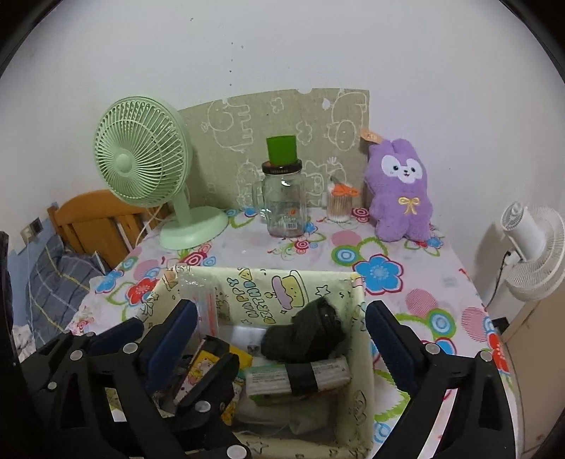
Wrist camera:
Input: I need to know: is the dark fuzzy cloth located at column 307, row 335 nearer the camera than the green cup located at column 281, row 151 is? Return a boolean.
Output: true
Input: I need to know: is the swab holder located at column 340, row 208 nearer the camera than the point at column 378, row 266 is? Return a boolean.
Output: false
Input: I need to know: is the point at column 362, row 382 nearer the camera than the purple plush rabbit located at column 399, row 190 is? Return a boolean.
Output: true
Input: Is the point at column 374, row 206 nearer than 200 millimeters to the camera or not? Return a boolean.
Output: false
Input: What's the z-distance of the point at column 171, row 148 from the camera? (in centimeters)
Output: 28.3 centimeters
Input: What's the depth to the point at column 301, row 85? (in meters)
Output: 0.368 meters
